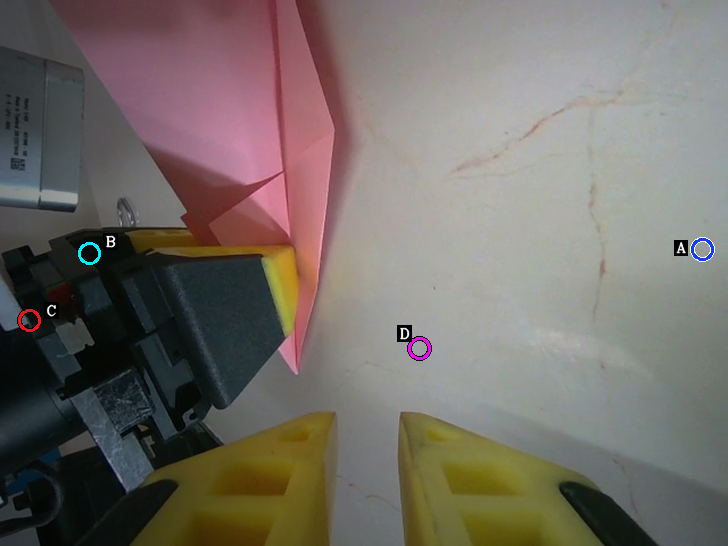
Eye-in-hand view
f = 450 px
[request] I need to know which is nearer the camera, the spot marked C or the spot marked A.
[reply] spot marked A
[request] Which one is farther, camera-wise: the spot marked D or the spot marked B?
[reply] spot marked B
